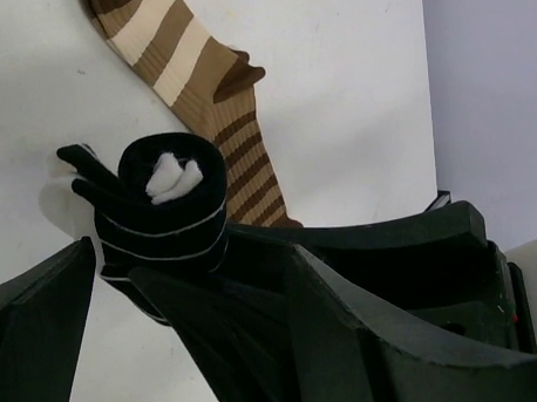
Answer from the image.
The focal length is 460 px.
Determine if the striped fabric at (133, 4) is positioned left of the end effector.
Yep.

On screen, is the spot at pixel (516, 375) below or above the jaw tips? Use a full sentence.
In the picture, the spot at pixel (516, 375) is below the jaw tips.

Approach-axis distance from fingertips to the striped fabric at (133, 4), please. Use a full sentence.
Along the tool axis, the striped fabric at (133, 4) sits beyond the tool tip by 0.236 m.

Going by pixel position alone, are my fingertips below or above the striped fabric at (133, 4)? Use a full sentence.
The fingertips appear below the striped fabric at (133, 4) in the frame.

